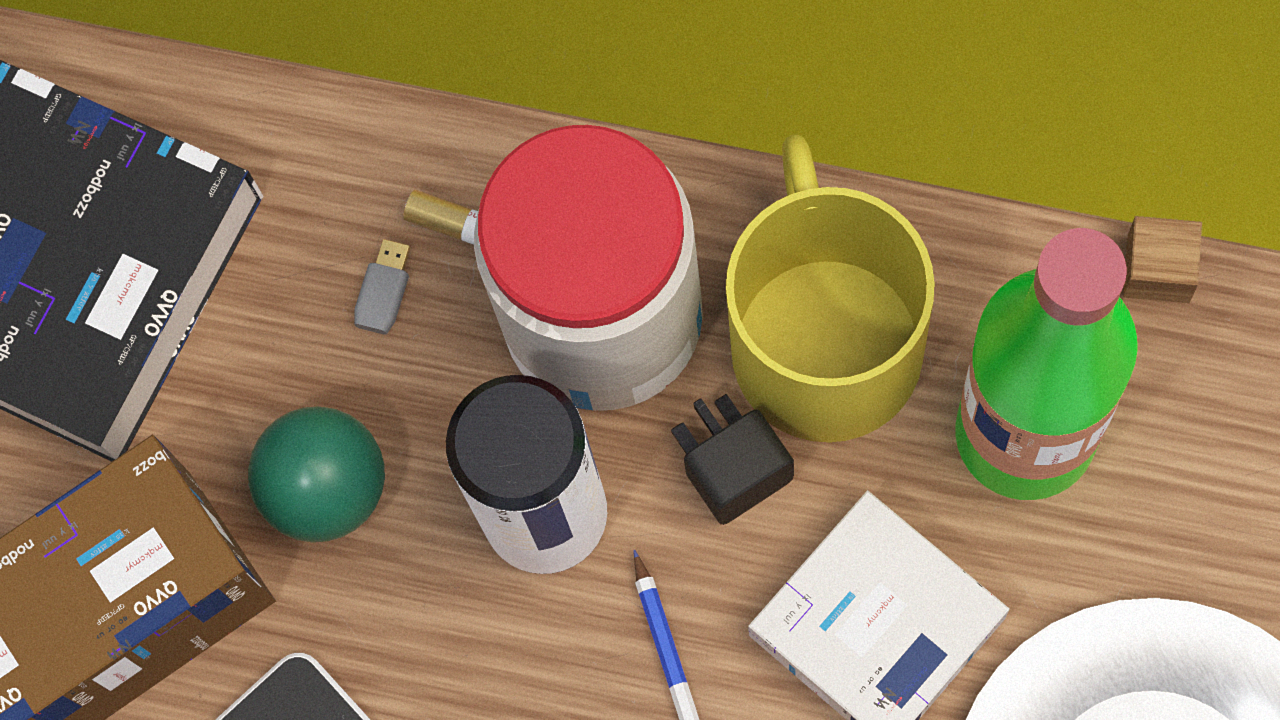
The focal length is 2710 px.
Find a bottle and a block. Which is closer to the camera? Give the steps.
Bottle: at (1048, 369), depth ≈ 98.3 cm
Block: at (1162, 259), depth ≈ 113.7 cm
Comparison: 98.3 < 113.7
Closer to the camera: bottle
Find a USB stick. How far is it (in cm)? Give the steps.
Position in the image: (382, 289)
Edge pixels: (370, 330), (396, 243)
Size in the image = √((396 - 370)² + (330 - 243)²) = 91 px
True size ≈ 4.1 cm
Distance = focal length · true size / size in the image = 2710 · 4.1 / 91 = 122.1 cm
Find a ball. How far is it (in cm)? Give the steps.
Position in the image: (316, 474)
Edge pixels: (248, 474), (384, 474)
Size in the image = 384 - 248 = 136 px
True size ≈ 5.6 cm
Distance = focal length · true size / size in the image = 2710 · 5.6 / 136 = 111.6 cm
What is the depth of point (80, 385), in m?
1.141
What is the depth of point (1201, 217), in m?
1.926
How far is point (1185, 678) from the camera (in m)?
1.111
